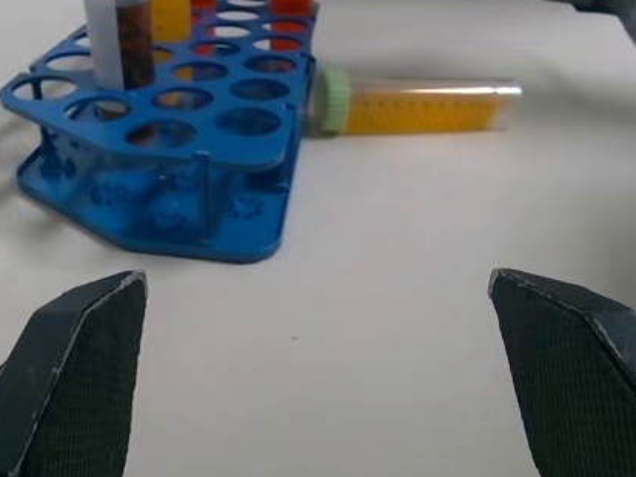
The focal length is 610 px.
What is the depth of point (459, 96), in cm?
36.2
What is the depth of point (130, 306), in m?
0.097
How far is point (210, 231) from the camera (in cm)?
25.9
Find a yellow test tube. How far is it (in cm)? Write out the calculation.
Location: (351, 105)
Edges: (413, 133), (417, 79)
Apparent size = sqrt((417 - 413)^2 + (133 - 79)^2) = 54 px
True size ≈ 3.1 cm
Depth = focal length * true size / apparent size = 610 * 3.1 / 54 = 35.0 cm
